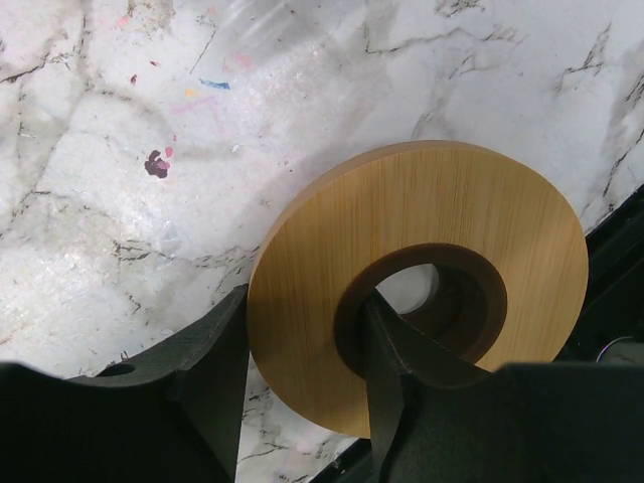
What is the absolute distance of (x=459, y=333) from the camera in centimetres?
14.9

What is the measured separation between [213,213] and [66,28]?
0.256 ft

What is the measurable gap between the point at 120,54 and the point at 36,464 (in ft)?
0.447

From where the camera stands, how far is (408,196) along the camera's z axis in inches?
4.70

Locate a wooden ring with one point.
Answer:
[423, 221]

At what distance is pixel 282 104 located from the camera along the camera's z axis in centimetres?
14.6

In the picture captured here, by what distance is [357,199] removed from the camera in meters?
0.119

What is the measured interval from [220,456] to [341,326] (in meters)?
0.054

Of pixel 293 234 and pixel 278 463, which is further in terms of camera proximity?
pixel 278 463

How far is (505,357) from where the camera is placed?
148 millimetres

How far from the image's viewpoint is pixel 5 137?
134mm

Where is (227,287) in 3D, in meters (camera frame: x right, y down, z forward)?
(-0.038, 0.016, 0.154)

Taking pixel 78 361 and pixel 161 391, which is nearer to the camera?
pixel 161 391

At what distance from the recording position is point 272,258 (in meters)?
0.124

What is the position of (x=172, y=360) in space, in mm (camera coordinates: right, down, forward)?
(-31, 23, 80)

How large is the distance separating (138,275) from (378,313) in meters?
0.093

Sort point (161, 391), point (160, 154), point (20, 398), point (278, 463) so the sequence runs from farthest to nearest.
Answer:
point (278, 463), point (160, 154), point (161, 391), point (20, 398)

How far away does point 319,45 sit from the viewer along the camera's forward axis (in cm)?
14.5
